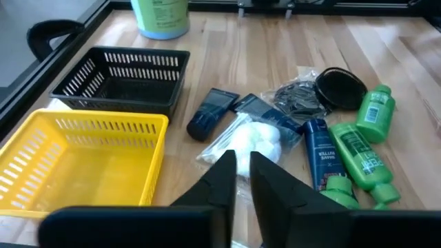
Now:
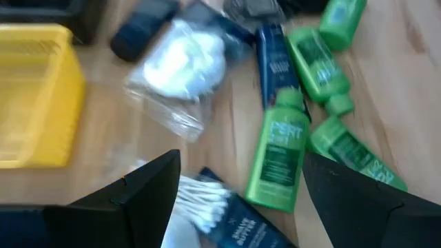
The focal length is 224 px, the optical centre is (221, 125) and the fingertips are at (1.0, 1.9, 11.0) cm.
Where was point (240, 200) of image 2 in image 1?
out of view
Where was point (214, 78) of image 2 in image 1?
[273, 161]
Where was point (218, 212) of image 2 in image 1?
out of view
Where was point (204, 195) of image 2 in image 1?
out of view
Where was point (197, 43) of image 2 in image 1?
[259, 132]
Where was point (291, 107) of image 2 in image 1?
[341, 192]
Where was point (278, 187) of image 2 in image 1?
out of view
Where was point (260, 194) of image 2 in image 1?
out of view
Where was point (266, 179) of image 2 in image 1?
out of view
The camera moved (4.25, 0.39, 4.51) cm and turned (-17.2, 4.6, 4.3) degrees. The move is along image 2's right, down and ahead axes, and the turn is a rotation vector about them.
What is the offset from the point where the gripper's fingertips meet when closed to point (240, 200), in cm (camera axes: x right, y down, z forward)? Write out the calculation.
Match in image 1: out of view, so can't triangulate
Estimated depth ≈ 16.7 cm
Right of the camera = (x − centre x) × depth / focal length = (240 − 221) × 16.7 / 224 = 1.4 cm
Down from the camera = (y − centre y) × depth / focal length = (200 − 125) × 16.7 / 224 = 5.6 cm
Offset = (right, down, depth) − fingertips = (1.4, 5.6, 16.7) − (1.0, 1.9, 11.0) = (0.4, 3.7, 5.7) cm
Between the fingers? no
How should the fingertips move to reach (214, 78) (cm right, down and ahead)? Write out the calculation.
Match in image 1: (273, 161)
Lens distortion: small
With the camera's turn undone = (273, 161) rotated by (17.2, -4.6, -4.3) degrees = (254, 90)
Disparity in x = 254 − 214 = 40 px
Pixels from centre = 254 − 221 = 33 px
Depth = (focal length × move right − pixels from centre × move ahead) / disparity = (224 × 4.25 − 33 × 4.51) / 40 = (952 − 148.83) / 40 = 803.17 / 40 = 20.1 cm
Right of the camera = (x − centre x) × depth / focal length = (214 − 221) × 20.1 / 224 = -0.6 cm
Down from the camera = (y − centre y) × depth / focal length = (78 − 125) × 20.1 / 224 = -4.2 cm
Offset = (right, down, depth) − fingertips = (-0.6, -4.2, 20.1) − (1.0, 1.9, 11.0) = (-1.6, -6.1, 9.1) cm
Between the fingers? no
